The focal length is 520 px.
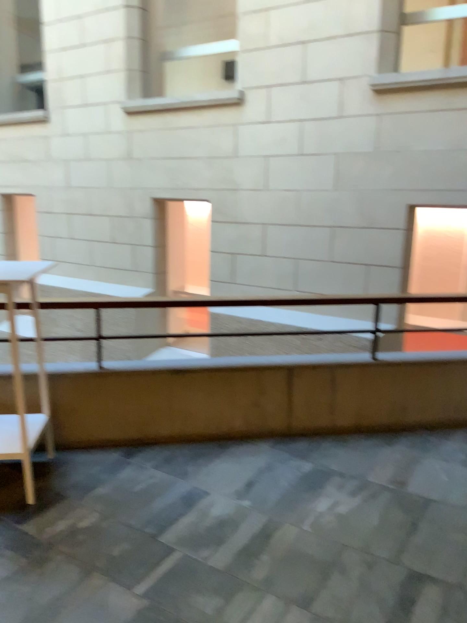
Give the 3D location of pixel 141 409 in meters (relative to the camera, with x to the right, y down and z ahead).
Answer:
(-0.58, 0.66, 3.29)

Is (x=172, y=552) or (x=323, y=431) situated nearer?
(x=172, y=552)

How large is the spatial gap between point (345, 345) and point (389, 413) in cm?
56

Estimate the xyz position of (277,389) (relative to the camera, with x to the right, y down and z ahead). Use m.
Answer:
(0.30, 0.56, 3.42)

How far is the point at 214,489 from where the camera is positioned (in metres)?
2.78

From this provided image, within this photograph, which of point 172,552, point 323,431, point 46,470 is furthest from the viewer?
point 323,431

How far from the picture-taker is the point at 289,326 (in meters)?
3.43

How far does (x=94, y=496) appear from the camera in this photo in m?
2.70

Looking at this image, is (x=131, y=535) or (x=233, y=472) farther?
(x=233, y=472)

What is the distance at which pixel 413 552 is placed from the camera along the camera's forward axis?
2.35 metres

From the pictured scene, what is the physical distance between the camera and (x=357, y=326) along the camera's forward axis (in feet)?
11.6

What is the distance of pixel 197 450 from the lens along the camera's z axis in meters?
3.22

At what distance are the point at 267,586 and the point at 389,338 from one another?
2.05 metres

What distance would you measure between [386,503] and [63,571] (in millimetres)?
1608

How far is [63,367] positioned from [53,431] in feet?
1.37

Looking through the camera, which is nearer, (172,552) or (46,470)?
(172,552)

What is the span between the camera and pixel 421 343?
3680mm

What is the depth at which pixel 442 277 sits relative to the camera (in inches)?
144

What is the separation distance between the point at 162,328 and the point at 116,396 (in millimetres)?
514

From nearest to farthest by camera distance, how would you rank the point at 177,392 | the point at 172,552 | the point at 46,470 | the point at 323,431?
the point at 172,552, the point at 46,470, the point at 177,392, the point at 323,431

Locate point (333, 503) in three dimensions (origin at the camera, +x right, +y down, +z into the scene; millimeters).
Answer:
(523, 1034, 2686)

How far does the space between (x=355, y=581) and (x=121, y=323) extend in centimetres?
193

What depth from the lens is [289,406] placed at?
346 cm
